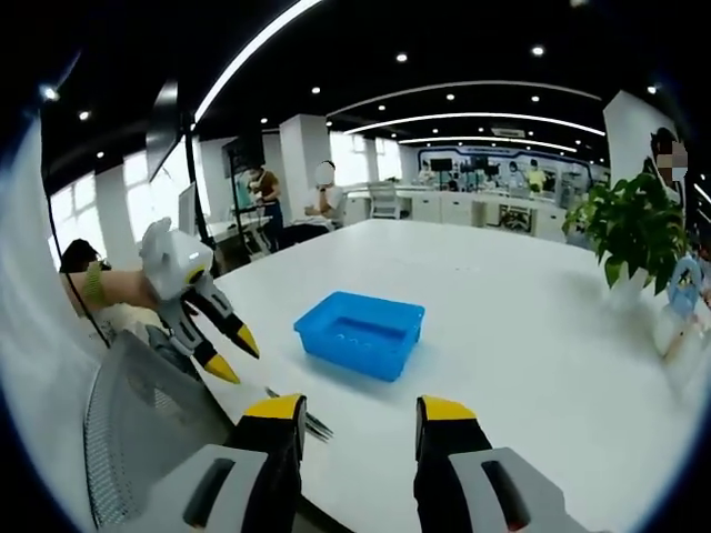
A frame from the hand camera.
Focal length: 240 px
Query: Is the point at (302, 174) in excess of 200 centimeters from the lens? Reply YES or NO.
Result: YES
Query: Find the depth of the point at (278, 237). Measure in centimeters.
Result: 242 centimeters
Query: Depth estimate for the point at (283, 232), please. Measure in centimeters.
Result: 238 centimeters
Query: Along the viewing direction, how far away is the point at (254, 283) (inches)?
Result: 25 inches
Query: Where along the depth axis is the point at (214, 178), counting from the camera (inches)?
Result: 136 inches
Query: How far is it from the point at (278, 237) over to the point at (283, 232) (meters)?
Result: 0.09 meters
